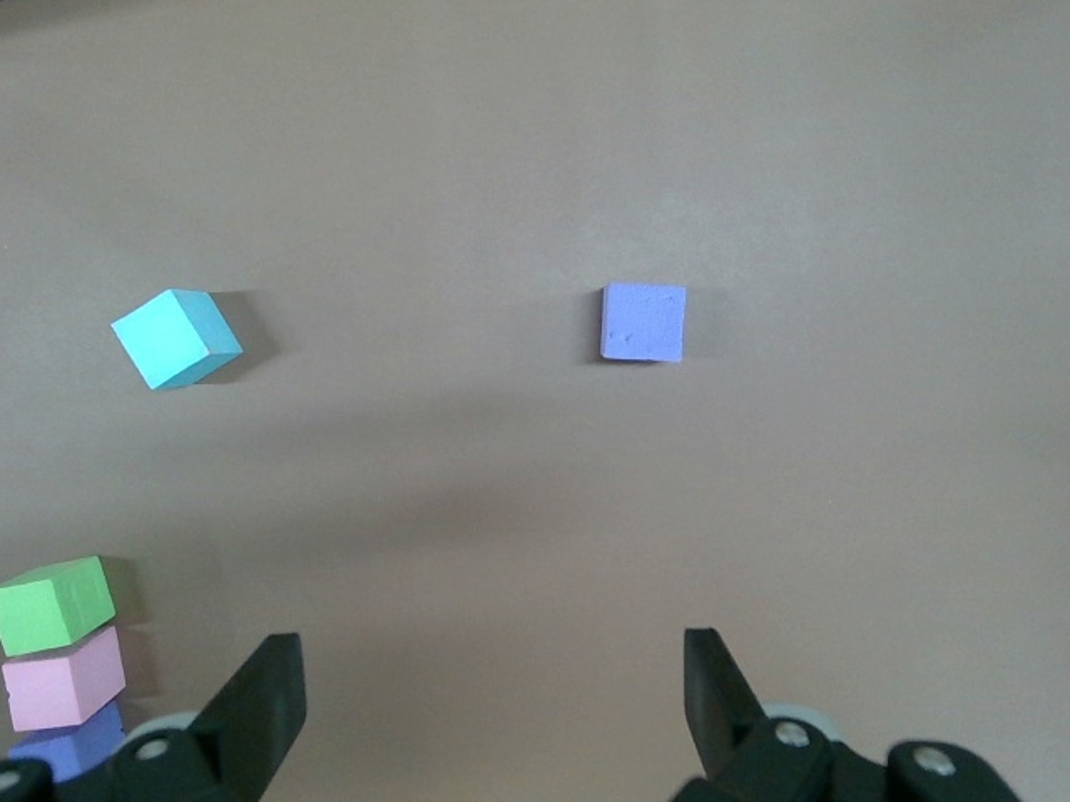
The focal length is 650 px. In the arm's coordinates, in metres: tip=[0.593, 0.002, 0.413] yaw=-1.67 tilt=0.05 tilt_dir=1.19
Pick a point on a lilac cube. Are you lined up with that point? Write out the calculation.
Lilac cube: pixel (644, 321)
Going straight down, the gripper lands at: (543, 422)
Gap right in the picture ≈ 0.083 m
Gap up in the picture ≈ 0.087 m
Picture right, in the arm's axes = (cos(yaw), sin(yaw)) = (cos(-1.67), sin(-1.67)) = (-0.099, -0.995)
Picture up, in the arm's axes = (-sin(yaw), cos(yaw)) = (0.995, -0.099)
Move = gap right × picture right + gap up × picture up = 0.083 × (-0.099, -0.995) + 0.087 × (0.995, -0.099) = (0.078, -0.091) m
Target = tip + move = (0.593, 0.002) + (0.078, -0.091) = (0.671, -0.089) m
Length of the move = √(0.078² + (-0.091)²) = 0.120 m
Lined up (within 0.02 m)? 0.120 ≥ 0.02, so no
